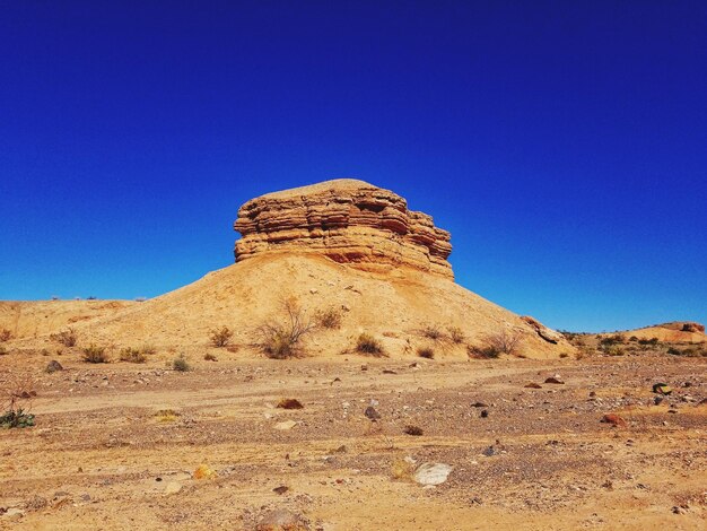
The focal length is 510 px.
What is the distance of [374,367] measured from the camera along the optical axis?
1639cm

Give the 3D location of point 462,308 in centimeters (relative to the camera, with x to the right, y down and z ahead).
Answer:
(618, 247, 2870)

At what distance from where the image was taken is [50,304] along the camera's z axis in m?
48.3

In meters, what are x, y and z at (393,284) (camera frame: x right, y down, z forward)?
(2.27, 1.06, 28.67)

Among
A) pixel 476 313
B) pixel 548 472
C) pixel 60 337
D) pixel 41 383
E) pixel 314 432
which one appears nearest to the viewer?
pixel 548 472

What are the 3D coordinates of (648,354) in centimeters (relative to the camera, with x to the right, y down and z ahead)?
(1483, 445, 2542)

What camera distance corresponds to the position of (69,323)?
36.8 m

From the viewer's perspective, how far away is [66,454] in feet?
19.4

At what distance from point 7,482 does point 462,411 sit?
247 inches

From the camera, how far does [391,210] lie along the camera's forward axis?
30578 mm

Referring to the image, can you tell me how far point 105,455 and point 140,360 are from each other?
500 inches

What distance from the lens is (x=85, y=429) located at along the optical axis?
718 centimetres

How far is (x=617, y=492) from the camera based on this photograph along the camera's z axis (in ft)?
14.9

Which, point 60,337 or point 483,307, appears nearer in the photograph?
point 60,337

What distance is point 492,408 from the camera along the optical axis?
873 cm

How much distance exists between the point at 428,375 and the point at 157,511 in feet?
35.4

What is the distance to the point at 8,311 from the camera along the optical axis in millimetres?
47375

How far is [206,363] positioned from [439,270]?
20.1 m

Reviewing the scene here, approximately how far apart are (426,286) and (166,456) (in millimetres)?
24845

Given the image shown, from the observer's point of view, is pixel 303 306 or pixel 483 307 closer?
pixel 303 306

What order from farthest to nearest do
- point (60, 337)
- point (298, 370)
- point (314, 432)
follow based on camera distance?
1. point (60, 337)
2. point (298, 370)
3. point (314, 432)

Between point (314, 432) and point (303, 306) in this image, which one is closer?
point (314, 432)

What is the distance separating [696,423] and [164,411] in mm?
8006
